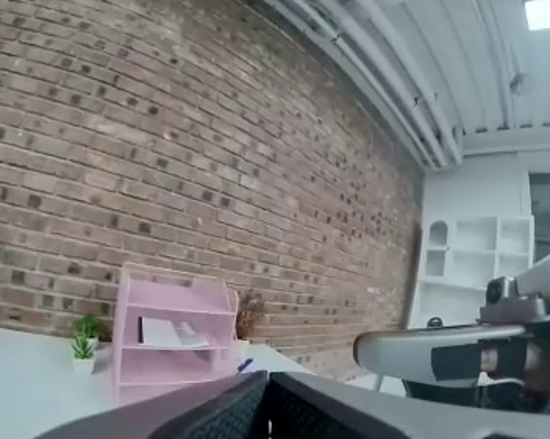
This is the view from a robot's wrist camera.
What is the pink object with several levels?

A small shelf unit

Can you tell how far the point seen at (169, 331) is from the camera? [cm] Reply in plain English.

The z-distance from the camera to the point seen at (169, 331) is 46.1 cm.

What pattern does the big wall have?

It has rows of brownish bricks with some darker bricks scattered among them.

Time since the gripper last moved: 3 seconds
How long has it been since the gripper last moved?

3 seconds

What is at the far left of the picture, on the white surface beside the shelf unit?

Small green potted plants

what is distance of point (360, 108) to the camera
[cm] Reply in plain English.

The distance from the camera to point (360, 108) comes out to 164.4 cm.

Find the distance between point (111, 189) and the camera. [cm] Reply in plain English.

The depth of point (111, 189) is 66.0 cm.

